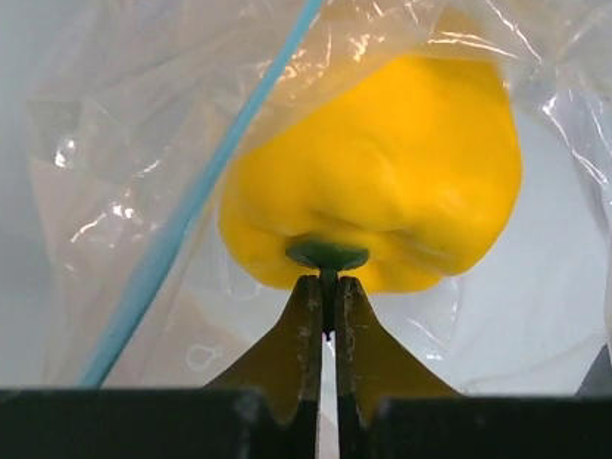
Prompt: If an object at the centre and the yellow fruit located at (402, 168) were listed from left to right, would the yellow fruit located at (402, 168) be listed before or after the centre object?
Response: After.

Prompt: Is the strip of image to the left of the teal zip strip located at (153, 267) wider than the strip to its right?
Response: No.

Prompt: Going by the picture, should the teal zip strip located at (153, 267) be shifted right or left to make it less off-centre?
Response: Right.

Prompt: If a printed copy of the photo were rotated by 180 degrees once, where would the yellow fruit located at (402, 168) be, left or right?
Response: Left.

